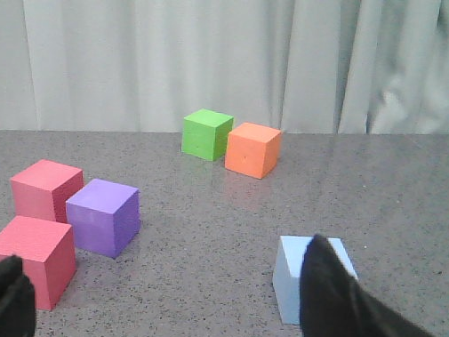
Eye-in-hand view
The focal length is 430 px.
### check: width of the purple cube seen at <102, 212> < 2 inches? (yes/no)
no

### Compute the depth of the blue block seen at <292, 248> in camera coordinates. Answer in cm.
I'd say 41.4 centimeters.

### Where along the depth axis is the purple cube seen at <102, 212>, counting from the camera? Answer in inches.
Maybe 18.0 inches.

